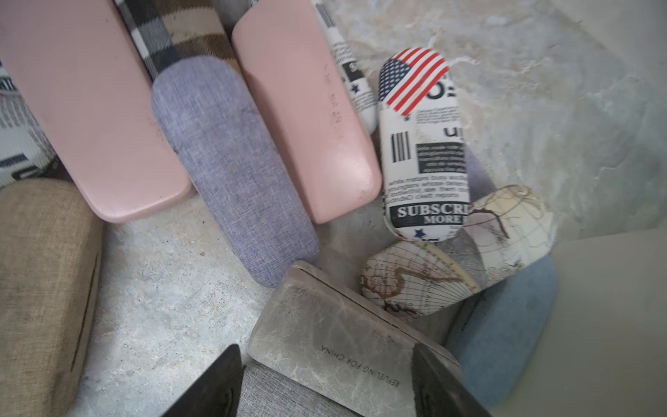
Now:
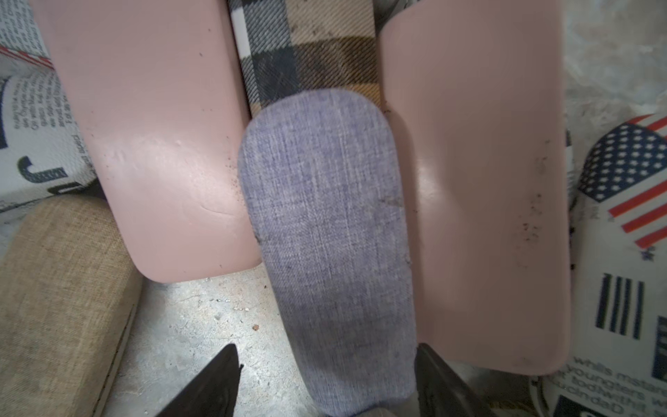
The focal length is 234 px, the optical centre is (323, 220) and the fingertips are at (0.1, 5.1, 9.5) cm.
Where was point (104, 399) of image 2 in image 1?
[86, 336]
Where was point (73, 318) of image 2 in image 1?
[50, 259]
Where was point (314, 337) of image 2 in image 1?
[231, 211]
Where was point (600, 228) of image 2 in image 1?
[385, 113]
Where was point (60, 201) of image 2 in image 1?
[23, 182]
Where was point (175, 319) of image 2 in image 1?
[136, 265]
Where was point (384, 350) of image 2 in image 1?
[280, 210]
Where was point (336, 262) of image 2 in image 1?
[227, 152]
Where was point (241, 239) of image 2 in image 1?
[171, 171]
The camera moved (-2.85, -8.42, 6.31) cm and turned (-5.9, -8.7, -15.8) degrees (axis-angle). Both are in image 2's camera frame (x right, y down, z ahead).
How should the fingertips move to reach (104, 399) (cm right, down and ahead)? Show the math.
Same point in image 1: (86, 336)
Lens distortion: small
With the camera's turn undone = (86, 336) rotated by (5.9, 8.7, 15.8) degrees = (139, 242)
Disparity in y = 242 - 399 = -157 px
Pixels from centre = 242 - 220 = 22 px
Depth = (focal length * move down - pixels from centre * move ahead) / disparity = (234 * (-8.42) - 22 * 6.31) / (-157) = (-1970.28 - 138.82) / (-157) = -2109.1 / (-157) = 13.4 cm
Right of the camera ~ -12.6 cm
Down from the camera ~ 9.6 cm
Offset = (right, down, depth) - fingertips = (-12.6, 9.6, 13.4) - (0.1, 5.1, 9.5) = (-12.7, 4.5, 3.9) cm
Between the fingers? no
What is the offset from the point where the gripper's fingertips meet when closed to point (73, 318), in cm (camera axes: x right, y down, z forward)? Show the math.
Same point in image 1: (50, 259)
Lens distortion: small
With the camera's turn undone = (50, 259) rotated by (5.9, 8.7, 15.8) degrees = (123, 170)
Disparity in y = 170 - 318 = -148 px
Pixels from centre = 170 - 220 = -50 px
Depth = (focal length * move down - pixels from centre * move ahead) / disparity = (234 * (-8.42) - (-50) * 6.31) / (-148) = (-1970.28 - (-315.5)) / (-148) = -1654.78 / (-148) = 11.2 cm
Right of the camera ~ -12.0 cm
Down from the camera ~ 4.3 cm
Offset = (right, down, depth) - fingertips = (-12.0, 4.3, 11.2) - (0.1, 5.1, 9.5) = (-12.1, -0.8, 1.7) cm
Between the fingers? no
